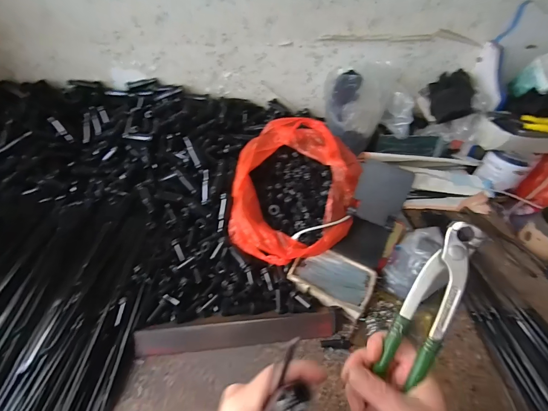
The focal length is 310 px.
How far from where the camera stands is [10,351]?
392 mm

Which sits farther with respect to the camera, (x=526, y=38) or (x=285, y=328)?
(x=526, y=38)

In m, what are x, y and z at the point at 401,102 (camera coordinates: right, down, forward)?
(0.272, -0.219, 0.657)

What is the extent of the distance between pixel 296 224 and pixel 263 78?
393 millimetres

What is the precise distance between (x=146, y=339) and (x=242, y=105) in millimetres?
555

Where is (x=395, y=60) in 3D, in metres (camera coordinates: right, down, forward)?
(0.288, -0.342, 0.728)

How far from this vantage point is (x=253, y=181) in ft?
1.860

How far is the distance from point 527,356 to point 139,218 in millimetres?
643

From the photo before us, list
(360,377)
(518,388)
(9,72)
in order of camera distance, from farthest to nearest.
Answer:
1. (9,72)
2. (518,388)
3. (360,377)

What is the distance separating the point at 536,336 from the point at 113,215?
2.320ft

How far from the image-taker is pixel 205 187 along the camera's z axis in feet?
1.869

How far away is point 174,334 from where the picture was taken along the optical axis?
1.478 feet

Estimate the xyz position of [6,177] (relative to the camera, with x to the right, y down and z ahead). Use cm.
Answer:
(-49.5, -5.2, 56.9)

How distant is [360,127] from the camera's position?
68.5cm

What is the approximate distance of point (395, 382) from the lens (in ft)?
0.879

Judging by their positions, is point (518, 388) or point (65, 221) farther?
point (65, 221)

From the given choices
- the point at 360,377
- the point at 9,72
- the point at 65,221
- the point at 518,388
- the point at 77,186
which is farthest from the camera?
the point at 9,72

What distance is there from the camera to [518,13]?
651 mm

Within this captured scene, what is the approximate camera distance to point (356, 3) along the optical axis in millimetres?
627

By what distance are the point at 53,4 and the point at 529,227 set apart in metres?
1.039

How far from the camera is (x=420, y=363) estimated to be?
254 millimetres

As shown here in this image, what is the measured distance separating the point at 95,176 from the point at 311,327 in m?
0.510

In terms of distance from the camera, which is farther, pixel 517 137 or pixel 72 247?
pixel 517 137
